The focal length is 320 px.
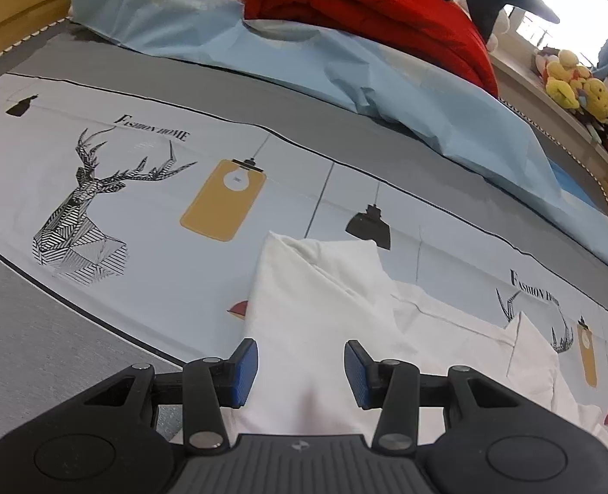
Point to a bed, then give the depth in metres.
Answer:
(72, 333), 0.215 metres

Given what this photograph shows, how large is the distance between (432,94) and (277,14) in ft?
1.103

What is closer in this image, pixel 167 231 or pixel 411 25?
pixel 167 231

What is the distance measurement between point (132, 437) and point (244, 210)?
0.965 feet

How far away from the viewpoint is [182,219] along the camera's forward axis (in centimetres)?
30.9

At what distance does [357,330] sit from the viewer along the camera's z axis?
0.280 metres

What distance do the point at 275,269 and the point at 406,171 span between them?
29.1 centimetres

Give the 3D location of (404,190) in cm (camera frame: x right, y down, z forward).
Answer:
(14.0, -8.1, 43.2)

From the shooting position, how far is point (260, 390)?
0.227m

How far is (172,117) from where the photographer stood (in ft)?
1.306

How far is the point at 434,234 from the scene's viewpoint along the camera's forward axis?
0.397m

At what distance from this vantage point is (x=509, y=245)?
434 millimetres

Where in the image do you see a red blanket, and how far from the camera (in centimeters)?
[366, 10], 46.1 centimeters

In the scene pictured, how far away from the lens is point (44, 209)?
0.271 metres

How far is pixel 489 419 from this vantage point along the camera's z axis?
59mm

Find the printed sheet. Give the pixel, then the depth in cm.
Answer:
(232,127), 41.4 cm

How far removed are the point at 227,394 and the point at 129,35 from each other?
725 mm

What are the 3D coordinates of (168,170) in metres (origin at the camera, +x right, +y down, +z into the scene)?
(-0.155, -0.090, 0.342)

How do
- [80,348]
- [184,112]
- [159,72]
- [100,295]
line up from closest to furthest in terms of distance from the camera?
[80,348], [100,295], [184,112], [159,72]

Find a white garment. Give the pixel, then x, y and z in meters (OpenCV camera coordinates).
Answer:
(310, 291), at (0.006, 0.039, 0.280)

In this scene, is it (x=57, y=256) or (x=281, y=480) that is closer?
(x=281, y=480)
